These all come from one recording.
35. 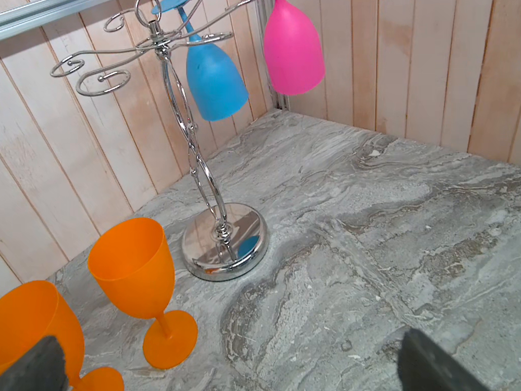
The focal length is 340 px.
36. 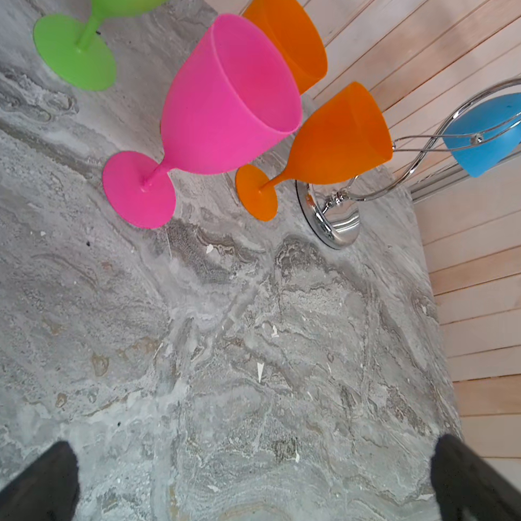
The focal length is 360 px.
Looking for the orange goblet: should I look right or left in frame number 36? Right
